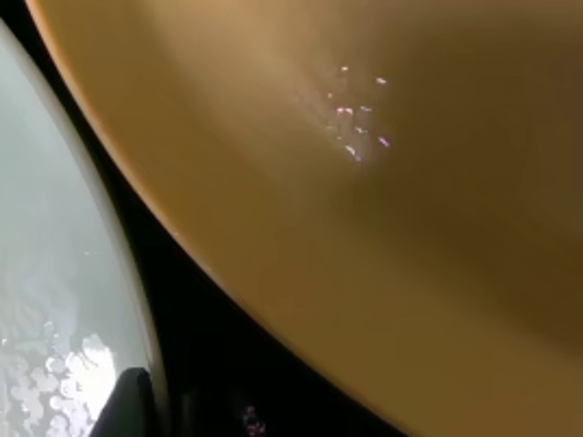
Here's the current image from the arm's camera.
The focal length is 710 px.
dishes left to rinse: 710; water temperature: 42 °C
[request] what depth is the point at 59,16 at
Use cm. Return JSON.
[reply] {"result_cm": 7.9}
[request] Is the point at 20,435 farther from the camera than the yellow plate at 440,59? Return JSON.
[reply] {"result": true}
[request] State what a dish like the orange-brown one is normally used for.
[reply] It is normally used for holding or serving food.
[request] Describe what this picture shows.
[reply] A close-up shows a large, glossy, orange-brown rounded dish beside a pale grey-white one, with a dark gap between them.
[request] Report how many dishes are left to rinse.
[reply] There are 710 dishes left to rinse.
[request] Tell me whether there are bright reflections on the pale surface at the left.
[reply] Yes, there are bright reflections on the lower part of the pale surface.
